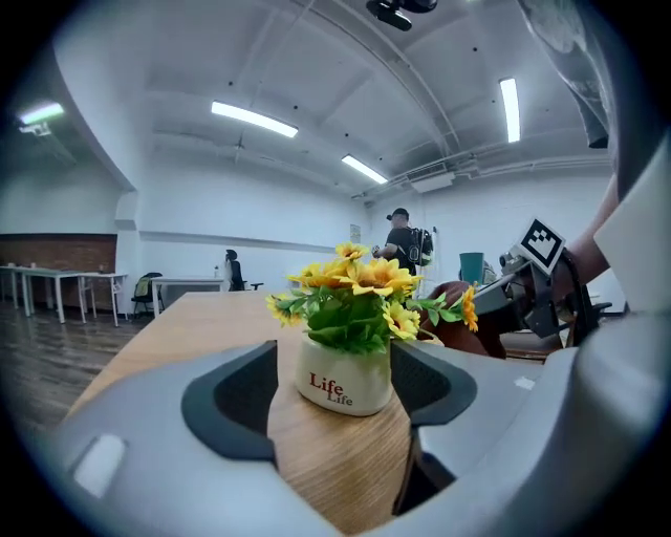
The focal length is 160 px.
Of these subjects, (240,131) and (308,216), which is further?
(308,216)

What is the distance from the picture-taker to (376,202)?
16.111 feet

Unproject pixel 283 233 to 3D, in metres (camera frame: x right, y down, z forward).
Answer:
(-1.143, -0.690, 3.357)

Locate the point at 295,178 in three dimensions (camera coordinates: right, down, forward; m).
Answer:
(-0.960, -2.053, 3.444)

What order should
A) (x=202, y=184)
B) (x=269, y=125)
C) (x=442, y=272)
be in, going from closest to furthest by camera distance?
(x=269, y=125)
(x=202, y=184)
(x=442, y=272)

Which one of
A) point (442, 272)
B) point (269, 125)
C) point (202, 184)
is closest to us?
point (269, 125)

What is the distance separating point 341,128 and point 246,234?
107.26 inches

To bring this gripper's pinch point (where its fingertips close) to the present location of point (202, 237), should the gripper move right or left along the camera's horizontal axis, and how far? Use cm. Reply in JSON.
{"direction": "left", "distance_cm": 244.2}

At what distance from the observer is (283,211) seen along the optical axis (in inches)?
130.82

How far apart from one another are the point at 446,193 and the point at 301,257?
3924 millimetres

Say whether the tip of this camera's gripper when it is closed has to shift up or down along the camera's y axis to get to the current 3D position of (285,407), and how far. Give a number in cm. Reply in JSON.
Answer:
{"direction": "down", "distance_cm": 11.2}

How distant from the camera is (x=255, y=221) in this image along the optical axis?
2959 millimetres

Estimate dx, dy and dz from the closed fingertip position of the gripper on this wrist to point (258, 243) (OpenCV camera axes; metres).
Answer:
(-1.590, -0.480, 2.936)

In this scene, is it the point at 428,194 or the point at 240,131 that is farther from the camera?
the point at 428,194

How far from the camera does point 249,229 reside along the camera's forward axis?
289.0cm

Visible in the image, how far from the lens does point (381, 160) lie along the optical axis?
3294 millimetres

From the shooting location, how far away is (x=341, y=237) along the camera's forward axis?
14.362 ft

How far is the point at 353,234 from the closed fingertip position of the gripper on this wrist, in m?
4.72

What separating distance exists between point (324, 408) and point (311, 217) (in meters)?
3.91

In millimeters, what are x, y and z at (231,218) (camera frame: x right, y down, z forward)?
(-2006, -885, 2659)

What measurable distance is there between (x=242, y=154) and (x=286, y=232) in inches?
74.05

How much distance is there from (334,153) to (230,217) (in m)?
2.52

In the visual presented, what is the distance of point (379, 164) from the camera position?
3.37 metres

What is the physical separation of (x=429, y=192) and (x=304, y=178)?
10.667 ft

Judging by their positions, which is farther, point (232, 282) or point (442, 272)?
point (442, 272)

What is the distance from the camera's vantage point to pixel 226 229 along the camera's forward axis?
262.6 cm

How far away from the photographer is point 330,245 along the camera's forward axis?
4.17 meters
